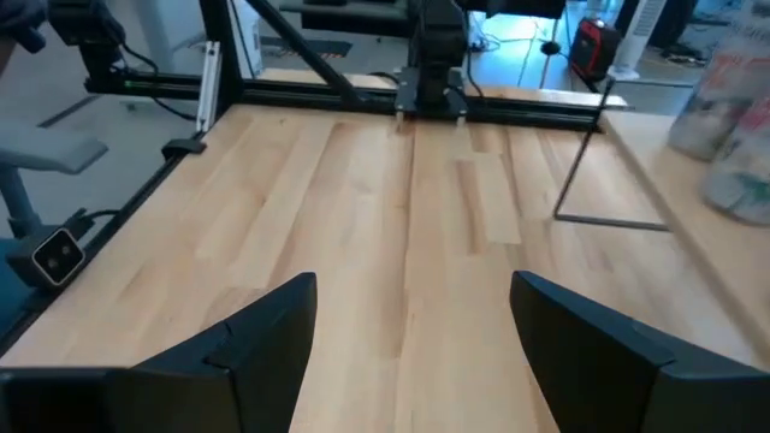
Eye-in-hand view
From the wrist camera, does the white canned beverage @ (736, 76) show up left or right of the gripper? Right.
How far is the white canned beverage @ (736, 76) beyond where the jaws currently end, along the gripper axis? 8.7 inches.
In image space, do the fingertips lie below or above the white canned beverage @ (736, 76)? Below.
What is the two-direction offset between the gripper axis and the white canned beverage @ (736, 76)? 10.2 inches right / 2.1 inches up.
